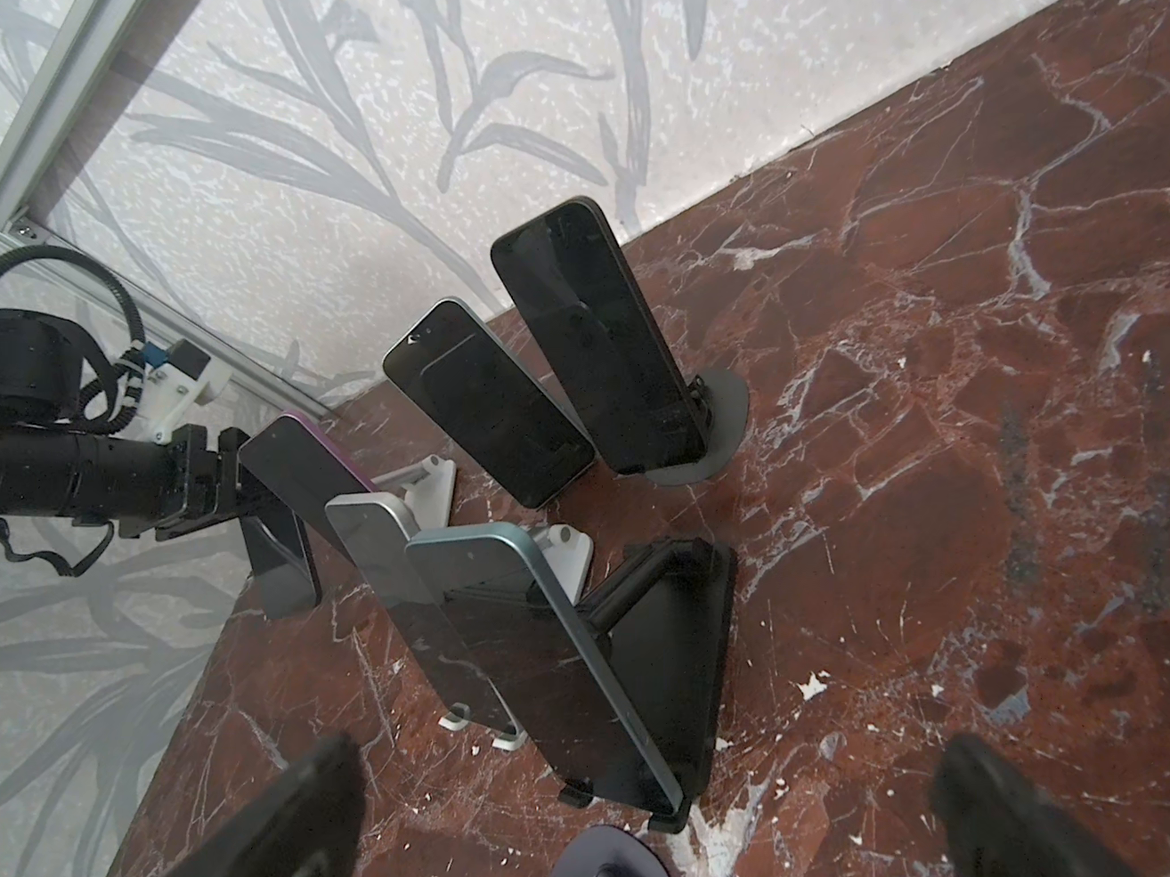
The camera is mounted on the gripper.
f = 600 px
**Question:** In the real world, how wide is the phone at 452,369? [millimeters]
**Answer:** Approx. 69mm

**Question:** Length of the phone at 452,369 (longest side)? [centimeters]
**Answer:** Approx. 14.4cm

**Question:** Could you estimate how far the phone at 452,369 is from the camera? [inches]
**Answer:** Approx. 15.7in

